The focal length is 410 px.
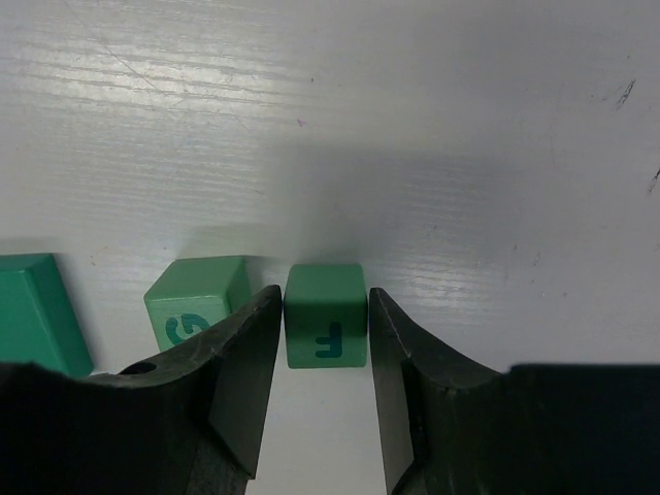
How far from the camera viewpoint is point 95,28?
132 mm

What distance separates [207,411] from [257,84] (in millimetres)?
110

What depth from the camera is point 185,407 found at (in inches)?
2.43

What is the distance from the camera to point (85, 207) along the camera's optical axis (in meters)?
0.16

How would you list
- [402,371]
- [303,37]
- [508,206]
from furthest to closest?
[508,206] → [303,37] → [402,371]

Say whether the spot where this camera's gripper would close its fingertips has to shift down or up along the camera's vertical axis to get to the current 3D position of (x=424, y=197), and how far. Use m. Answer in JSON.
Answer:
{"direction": "up", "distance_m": 0.037}

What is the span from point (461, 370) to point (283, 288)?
0.11 m

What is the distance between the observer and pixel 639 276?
6.74 inches

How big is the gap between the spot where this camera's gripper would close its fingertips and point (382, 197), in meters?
0.04

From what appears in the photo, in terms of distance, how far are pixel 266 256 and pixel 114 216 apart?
0.199ft

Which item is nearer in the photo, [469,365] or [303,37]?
[469,365]

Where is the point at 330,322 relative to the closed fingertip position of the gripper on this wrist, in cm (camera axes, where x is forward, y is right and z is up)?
(-0.3, 0.3, -0.9)

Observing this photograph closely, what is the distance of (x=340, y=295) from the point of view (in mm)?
145

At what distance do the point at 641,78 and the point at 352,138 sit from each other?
0.342 ft

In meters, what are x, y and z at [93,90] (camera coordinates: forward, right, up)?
(0.139, -0.086, 0.054)

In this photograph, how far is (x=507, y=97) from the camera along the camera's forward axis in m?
0.14

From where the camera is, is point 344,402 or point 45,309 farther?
point 344,402

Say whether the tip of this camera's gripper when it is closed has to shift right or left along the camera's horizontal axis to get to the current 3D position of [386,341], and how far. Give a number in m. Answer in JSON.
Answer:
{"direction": "right", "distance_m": 0.017}

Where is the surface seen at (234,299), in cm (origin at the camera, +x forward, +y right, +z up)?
(14.7, -3.8, -2.0)

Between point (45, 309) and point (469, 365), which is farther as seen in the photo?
point (45, 309)

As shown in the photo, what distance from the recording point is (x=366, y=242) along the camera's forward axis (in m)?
0.16

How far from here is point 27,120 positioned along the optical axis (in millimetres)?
143

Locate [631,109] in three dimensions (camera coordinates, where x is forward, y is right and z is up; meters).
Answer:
(0.145, 0.106, 0.049)

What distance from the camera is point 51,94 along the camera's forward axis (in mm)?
140

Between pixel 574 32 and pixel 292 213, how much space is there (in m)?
0.12

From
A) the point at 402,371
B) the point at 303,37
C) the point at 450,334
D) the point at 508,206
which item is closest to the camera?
the point at 402,371

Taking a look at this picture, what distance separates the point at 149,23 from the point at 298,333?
0.12m
